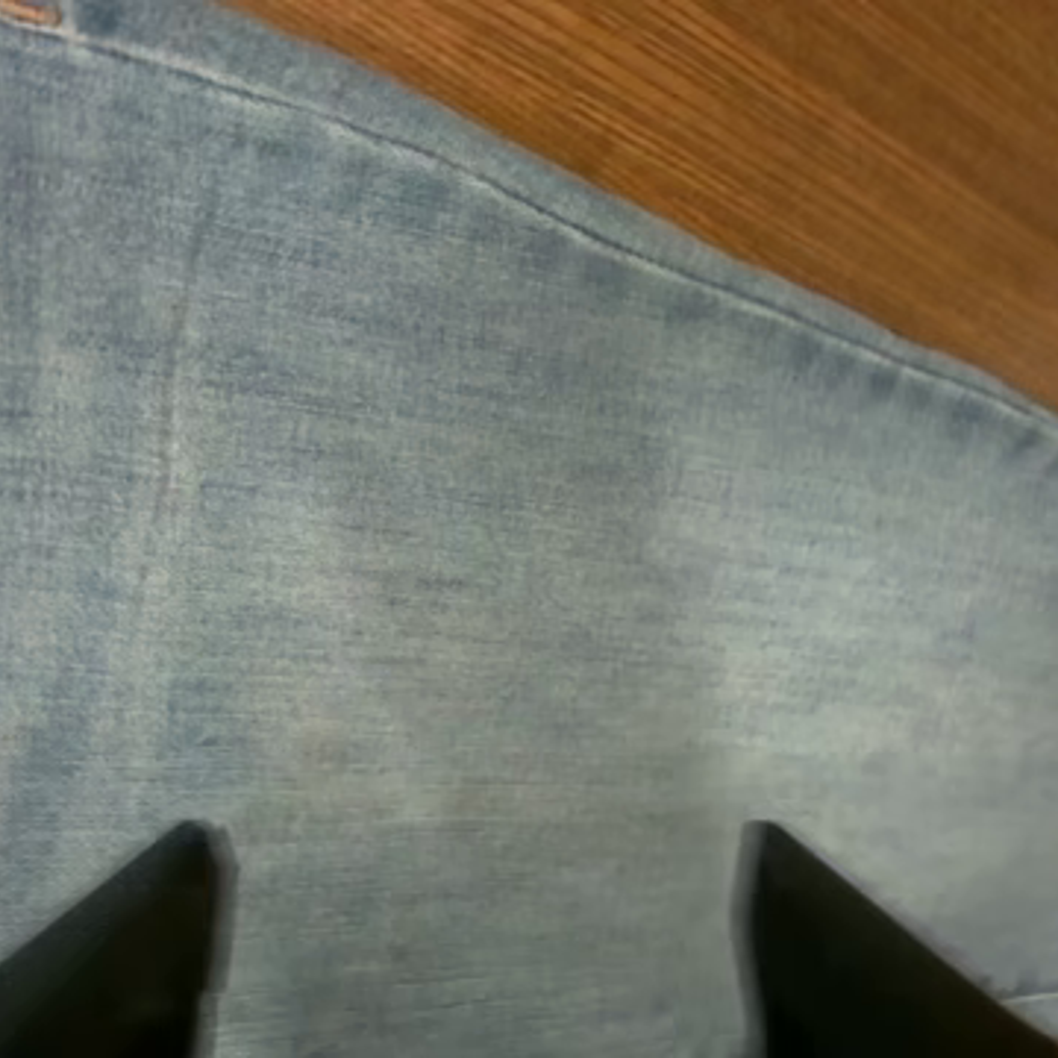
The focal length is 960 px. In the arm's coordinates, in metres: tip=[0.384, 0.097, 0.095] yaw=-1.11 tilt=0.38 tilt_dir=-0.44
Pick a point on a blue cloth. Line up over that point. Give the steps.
Blue cloth: pixel (180, 456)
Where the gripper would land: (327, 581)
Error right in the image ≈ -0.027 m
Error up in the image ≈ 0.027 m
Image right, in the arm's axes = (cos(yaw), sin(yaw)) = (cos(-1.11), sin(-1.11)) = (0.445, -0.896)
Image up, in the arm's axes = (-sin(yaw), cos(yaw)) = (0.896, 0.445)
Move = error right · image right + error up · image up = -0.027 · (0.445, -0.896) + 0.027 · (0.896, 0.445) = (0.012, 0.036) m
New position = tip + move = (0.384, 0.097) + (0.012, 0.036) = (0.396, 0.133) m
Length of the move = √(0.012² + 0.036²) = 0.038 m
Lined up to begin with (within 0.02 m)? 0.038 ≥ 0.02, so no
